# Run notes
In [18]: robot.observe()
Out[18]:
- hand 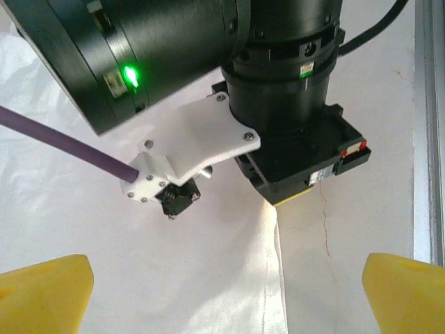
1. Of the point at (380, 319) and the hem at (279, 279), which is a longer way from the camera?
From the camera's viewpoint, the farther of the point at (380, 319) and the hem at (279, 279) is the hem at (279, 279).
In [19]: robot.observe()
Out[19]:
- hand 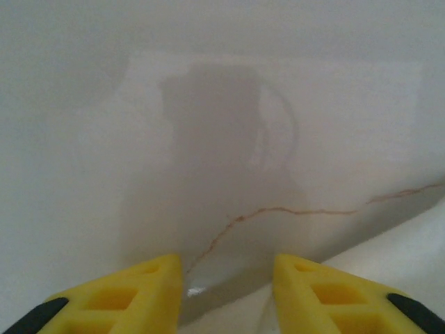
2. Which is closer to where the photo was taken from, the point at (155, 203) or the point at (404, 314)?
Of the point at (155, 203) and the point at (404, 314), the lower depth value goes to the point at (404, 314).
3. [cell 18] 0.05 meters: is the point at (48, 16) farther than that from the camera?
Yes.
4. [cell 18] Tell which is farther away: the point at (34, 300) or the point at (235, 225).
From the camera's viewpoint, the farther of the point at (34, 300) and the point at (235, 225) is the point at (235, 225).
